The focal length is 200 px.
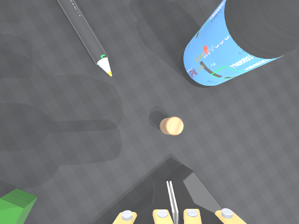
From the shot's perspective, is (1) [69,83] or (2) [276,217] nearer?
(1) [69,83]

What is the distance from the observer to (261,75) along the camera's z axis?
10.49 inches

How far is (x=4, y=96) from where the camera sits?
22.1cm

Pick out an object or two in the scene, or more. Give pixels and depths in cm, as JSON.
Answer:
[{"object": "cylinder", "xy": [171, 126], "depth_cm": 21.0}, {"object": "bottle", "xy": [240, 39], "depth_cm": 13.7}, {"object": "block", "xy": [15, 206], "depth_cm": 18.7}, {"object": "marker", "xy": [86, 34], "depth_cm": 22.3}]

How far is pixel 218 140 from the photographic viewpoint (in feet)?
0.825

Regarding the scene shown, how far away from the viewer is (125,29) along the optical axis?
0.246 m

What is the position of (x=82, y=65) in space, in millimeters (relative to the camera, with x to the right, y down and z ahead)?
(-78, -55, 236)

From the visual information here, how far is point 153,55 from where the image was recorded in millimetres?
248

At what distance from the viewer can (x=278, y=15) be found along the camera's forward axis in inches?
4.42

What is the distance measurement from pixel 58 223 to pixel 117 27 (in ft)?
0.769

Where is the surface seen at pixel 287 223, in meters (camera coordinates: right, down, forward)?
(0.176, 0.143, 0.256)

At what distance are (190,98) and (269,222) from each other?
0.186 meters

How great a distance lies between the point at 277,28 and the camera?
117 mm

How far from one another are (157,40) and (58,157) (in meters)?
0.181

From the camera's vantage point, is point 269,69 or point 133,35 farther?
point 269,69

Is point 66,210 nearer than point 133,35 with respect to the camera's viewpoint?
Yes

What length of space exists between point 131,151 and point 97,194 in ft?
0.197

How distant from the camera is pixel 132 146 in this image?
0.236 m
